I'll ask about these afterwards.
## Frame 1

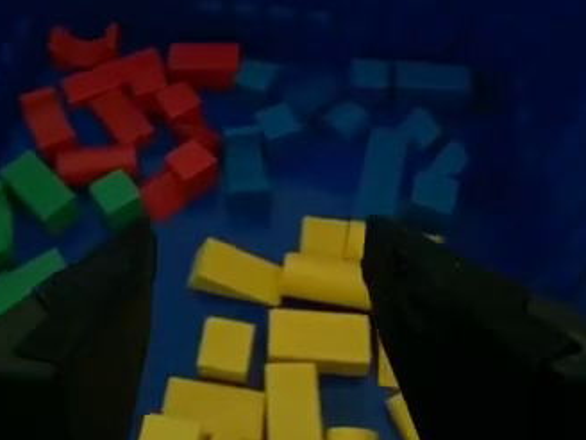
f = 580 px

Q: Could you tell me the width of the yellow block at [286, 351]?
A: 1.3 inches
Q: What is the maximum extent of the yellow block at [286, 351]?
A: 2.4 inches
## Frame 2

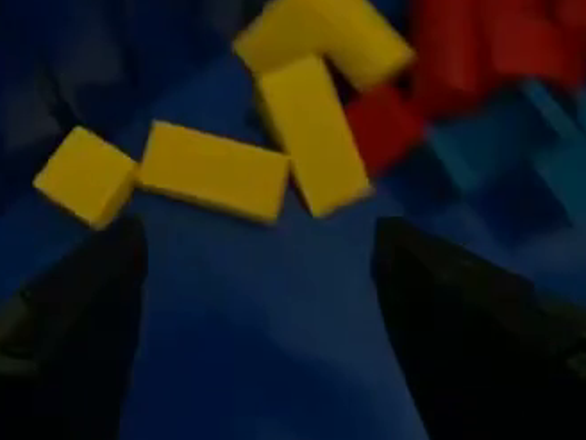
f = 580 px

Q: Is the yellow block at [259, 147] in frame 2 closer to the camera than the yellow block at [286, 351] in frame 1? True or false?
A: true
